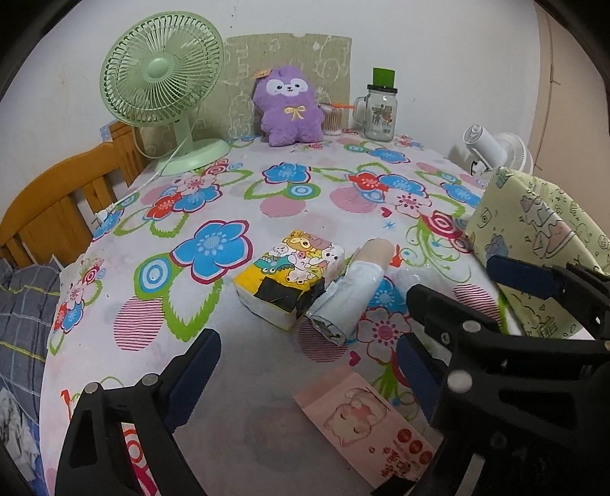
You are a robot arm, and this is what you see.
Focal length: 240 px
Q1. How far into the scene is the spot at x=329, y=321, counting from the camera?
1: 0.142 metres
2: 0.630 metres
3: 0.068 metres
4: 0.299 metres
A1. 1

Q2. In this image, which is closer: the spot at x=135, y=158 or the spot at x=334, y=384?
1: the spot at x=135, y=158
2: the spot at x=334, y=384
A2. 2

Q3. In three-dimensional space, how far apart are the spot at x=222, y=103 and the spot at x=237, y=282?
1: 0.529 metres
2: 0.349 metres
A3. 1

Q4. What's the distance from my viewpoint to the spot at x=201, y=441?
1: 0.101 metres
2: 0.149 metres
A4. 1

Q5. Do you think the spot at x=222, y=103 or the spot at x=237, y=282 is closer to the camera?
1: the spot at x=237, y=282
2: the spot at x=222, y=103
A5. 1

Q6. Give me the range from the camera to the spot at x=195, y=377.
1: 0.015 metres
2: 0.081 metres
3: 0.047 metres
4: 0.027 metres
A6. 2

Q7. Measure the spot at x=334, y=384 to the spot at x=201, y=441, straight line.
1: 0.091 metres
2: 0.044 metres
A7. 1

